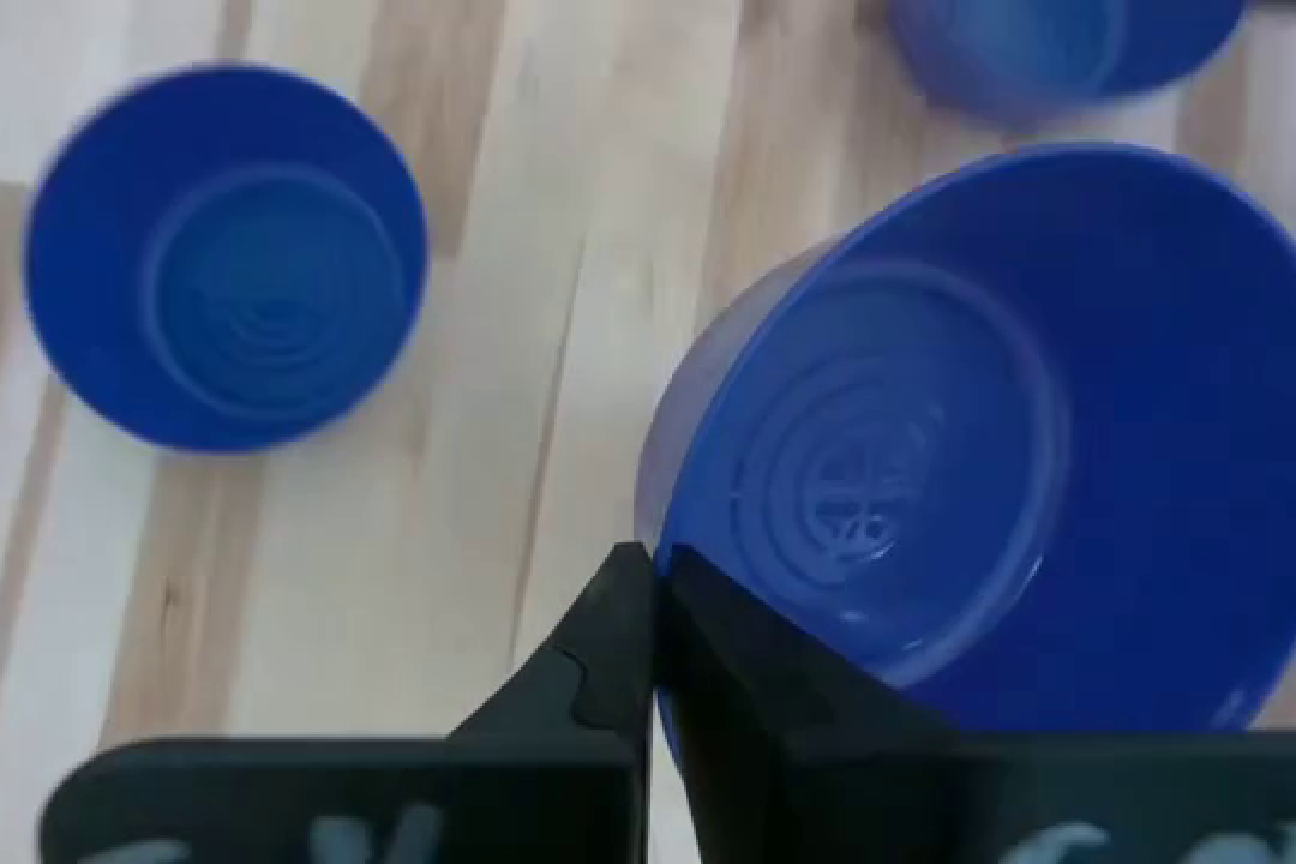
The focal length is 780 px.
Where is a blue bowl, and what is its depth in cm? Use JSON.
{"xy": [226, 236], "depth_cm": 26.9}
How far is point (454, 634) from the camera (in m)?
0.260
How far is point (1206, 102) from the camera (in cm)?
29.5
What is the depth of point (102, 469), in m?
0.260
